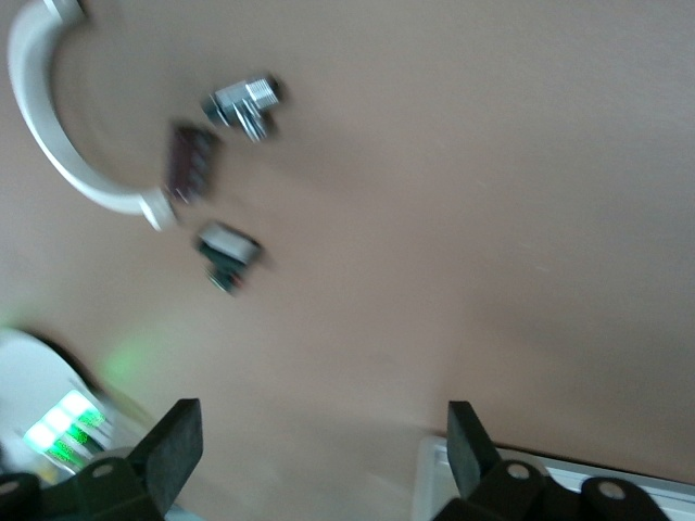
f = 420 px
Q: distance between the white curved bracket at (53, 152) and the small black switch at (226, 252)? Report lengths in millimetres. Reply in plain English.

About 183mm, straight-line.

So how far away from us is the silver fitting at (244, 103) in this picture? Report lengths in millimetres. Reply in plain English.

310mm or so.

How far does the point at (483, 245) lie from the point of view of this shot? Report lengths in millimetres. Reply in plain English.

I'd estimate 334mm.

